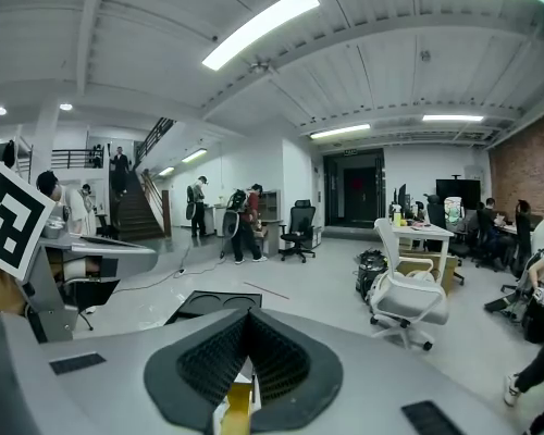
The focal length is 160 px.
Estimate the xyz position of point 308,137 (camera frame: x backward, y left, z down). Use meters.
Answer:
(-4.148, -0.986, -2.103)

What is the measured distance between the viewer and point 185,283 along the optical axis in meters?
1.948

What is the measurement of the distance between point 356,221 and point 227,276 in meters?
4.193

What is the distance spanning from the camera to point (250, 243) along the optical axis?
2.863 metres

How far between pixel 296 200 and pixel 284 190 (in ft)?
1.670

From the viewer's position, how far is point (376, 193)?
4.393 m

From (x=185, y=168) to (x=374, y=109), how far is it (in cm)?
562.8

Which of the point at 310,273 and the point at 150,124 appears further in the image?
the point at 150,124

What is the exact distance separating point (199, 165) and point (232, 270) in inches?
146.75

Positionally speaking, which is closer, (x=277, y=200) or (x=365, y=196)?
(x=277, y=200)

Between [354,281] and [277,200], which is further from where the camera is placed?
[277,200]

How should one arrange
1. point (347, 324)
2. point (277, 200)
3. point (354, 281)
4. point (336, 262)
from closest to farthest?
1. point (347, 324)
2. point (354, 281)
3. point (336, 262)
4. point (277, 200)

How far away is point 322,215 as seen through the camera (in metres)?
5.019

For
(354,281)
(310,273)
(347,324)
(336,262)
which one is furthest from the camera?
(336,262)

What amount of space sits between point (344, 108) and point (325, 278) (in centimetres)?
310.4

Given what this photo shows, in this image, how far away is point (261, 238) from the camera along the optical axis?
3.121 metres

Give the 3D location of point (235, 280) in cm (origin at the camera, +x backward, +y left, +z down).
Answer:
(-210.8, 48.7, 85.6)

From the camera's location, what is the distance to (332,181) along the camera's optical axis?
496.4 cm

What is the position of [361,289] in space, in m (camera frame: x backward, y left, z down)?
(-1.542, -0.950, 0.733)

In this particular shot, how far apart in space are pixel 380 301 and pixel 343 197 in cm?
458.3

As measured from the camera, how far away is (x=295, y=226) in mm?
3278

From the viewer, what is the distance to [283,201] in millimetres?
3261

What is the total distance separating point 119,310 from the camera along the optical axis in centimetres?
114.7
